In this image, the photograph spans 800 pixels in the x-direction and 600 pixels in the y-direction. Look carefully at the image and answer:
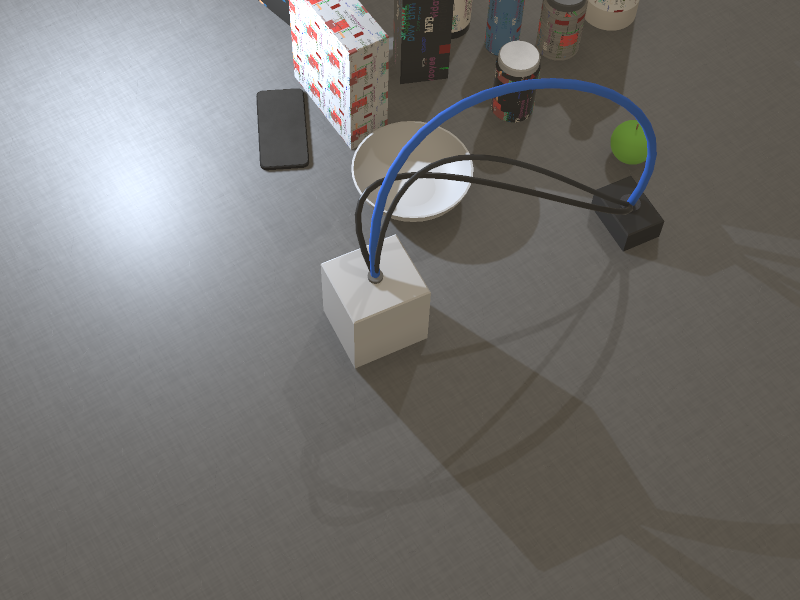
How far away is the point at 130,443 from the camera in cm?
156.7

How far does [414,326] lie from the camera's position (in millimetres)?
1611

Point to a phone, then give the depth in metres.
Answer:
[282, 129], 1.830 metres

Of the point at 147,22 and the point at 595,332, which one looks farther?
the point at 147,22

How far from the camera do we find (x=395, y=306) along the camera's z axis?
60.84 inches

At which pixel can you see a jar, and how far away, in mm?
(515, 69), 1759 mm

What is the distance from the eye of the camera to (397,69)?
6.219ft

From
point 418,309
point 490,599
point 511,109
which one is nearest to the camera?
point 490,599

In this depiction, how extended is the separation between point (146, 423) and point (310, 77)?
1.902 feet

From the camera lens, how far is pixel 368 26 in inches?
66.04

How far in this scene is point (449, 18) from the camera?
1789 millimetres

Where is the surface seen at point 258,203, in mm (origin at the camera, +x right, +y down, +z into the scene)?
(-202, -138, 1768)

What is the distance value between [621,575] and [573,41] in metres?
0.827

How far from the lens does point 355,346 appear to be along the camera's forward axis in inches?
62.19

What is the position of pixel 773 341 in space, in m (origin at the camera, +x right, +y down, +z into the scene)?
(0.502, 0.056, 1.665)

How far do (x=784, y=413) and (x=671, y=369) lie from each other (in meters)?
0.154

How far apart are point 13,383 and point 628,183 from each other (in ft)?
2.886

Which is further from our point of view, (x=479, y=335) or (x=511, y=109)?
(x=511, y=109)

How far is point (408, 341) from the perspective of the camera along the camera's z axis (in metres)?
1.637
